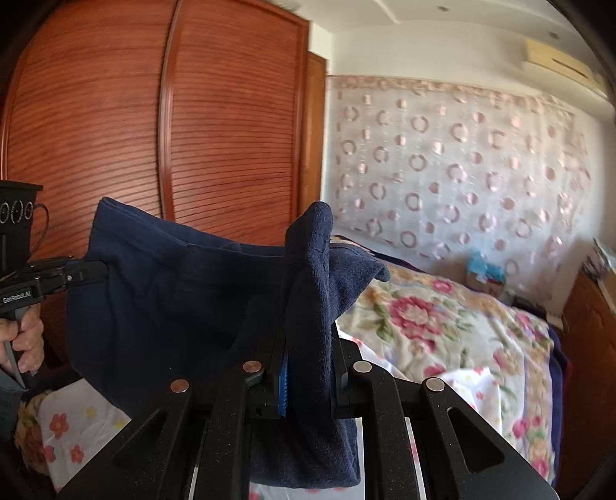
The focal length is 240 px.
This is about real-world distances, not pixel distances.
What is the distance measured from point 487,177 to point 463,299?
3.106ft

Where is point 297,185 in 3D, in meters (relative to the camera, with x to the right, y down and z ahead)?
(-0.045, -0.418, 1.244)

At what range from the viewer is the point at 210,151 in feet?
2.597

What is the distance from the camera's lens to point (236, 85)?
2.427 feet

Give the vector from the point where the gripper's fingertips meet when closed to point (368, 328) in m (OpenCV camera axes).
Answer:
(0.244, 0.223, 0.764)

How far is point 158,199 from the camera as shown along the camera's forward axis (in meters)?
0.713

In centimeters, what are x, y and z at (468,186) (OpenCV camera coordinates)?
(118.9, -56.0, 139.1)

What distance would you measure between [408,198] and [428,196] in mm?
171

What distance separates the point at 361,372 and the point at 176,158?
879 millimetres

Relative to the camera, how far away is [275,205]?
1178mm

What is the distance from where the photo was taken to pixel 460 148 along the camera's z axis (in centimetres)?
133.2

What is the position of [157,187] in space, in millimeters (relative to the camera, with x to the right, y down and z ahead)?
(-524, -265, 695)

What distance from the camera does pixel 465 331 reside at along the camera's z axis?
2.832ft

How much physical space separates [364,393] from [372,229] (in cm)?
203.5

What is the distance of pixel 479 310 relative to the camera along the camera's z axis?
1006mm

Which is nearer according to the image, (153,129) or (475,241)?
(153,129)

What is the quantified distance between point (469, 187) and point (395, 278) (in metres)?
0.955

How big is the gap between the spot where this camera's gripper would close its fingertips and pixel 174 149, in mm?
832

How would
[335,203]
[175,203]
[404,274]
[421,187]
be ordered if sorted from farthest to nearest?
[335,203] > [421,187] > [404,274] > [175,203]

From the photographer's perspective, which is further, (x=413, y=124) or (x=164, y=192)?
(x=413, y=124)

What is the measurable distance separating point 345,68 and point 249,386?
7.981 ft

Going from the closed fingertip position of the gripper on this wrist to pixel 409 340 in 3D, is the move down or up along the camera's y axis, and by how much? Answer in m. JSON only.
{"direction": "down", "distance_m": 0.265}

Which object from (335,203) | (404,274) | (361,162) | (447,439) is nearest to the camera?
(447,439)

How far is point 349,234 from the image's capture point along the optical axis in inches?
85.01

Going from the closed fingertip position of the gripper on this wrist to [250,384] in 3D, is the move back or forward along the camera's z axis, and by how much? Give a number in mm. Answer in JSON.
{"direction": "back", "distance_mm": 59}

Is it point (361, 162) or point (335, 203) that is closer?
point (361, 162)

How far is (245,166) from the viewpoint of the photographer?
3.107ft
